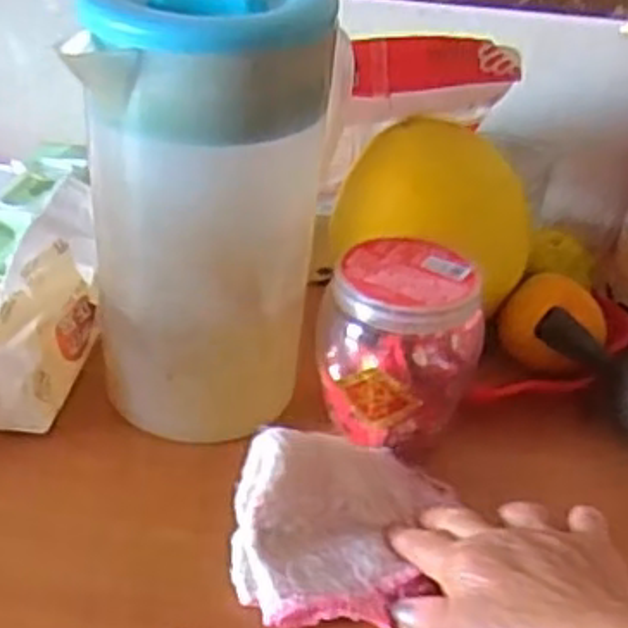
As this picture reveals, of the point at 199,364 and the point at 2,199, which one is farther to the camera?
the point at 2,199

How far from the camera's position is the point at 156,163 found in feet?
1.766

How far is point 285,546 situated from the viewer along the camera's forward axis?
1.760 ft

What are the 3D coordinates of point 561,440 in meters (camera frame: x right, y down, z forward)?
(0.165, 0.086, 0.691)

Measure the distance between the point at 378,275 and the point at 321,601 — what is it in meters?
0.187

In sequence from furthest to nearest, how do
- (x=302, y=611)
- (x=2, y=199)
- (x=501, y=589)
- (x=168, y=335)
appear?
(x=2, y=199) → (x=168, y=335) → (x=302, y=611) → (x=501, y=589)

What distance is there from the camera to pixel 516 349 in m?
0.706

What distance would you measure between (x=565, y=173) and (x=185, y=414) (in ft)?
1.488

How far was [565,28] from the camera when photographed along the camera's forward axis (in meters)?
0.852

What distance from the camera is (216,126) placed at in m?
0.512

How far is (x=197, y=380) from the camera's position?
59.0 cm

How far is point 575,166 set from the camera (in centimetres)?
89.4

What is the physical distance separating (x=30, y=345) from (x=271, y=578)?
0.202 meters

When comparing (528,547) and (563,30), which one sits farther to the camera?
(563,30)

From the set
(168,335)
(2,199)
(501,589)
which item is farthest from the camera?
(2,199)

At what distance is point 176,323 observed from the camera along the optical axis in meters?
0.573

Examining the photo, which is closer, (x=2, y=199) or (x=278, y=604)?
(x=278, y=604)

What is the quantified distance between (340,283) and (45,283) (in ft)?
0.602

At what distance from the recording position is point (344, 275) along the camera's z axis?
0.585 metres

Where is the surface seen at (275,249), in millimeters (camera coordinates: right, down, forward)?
(-22, -36, 572)

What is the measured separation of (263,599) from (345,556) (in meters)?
0.055

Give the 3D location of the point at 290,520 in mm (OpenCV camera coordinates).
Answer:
(-12, 111, 537)

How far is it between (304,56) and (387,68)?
0.157 meters
